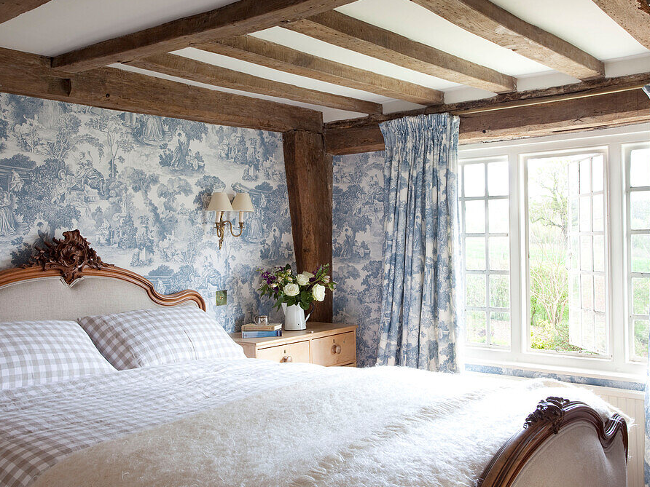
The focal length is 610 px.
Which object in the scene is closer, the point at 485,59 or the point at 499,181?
the point at 485,59

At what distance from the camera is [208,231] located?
3992 mm

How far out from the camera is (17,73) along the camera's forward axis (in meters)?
2.95

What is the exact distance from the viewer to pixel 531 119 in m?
3.69

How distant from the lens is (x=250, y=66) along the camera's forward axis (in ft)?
10.8

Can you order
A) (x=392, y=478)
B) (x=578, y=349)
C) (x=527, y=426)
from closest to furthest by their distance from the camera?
1. (x=392, y=478)
2. (x=527, y=426)
3. (x=578, y=349)

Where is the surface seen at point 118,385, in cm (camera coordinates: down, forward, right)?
(61, 259, -88)

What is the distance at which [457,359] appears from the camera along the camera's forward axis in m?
3.86

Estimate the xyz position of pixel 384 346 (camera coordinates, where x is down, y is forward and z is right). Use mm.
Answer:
(699, 4132, 401)

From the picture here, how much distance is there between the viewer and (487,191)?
13.6 feet

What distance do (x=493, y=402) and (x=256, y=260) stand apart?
2.33 meters

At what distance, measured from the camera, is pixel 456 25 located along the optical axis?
2681mm

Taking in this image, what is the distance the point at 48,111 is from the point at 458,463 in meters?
2.69

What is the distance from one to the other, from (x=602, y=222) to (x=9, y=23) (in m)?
3.33

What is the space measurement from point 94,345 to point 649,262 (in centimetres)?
308

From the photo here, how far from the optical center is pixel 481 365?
13.3 feet

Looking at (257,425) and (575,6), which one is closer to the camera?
(257,425)

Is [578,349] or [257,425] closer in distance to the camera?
[257,425]

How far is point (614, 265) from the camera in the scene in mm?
3644

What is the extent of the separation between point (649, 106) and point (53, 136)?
10.5 ft

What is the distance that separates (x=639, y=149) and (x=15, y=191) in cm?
347

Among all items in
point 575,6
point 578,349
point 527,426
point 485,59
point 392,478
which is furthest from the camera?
point 578,349

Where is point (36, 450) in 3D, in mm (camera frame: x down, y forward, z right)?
(621, 1818, -862)
